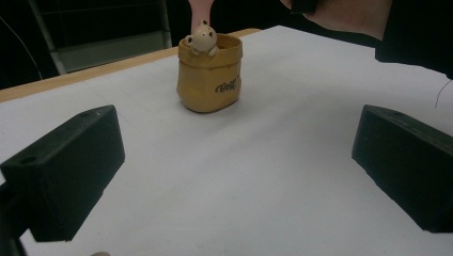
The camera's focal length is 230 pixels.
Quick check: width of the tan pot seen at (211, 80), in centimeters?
7
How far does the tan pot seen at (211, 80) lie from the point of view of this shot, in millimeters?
268
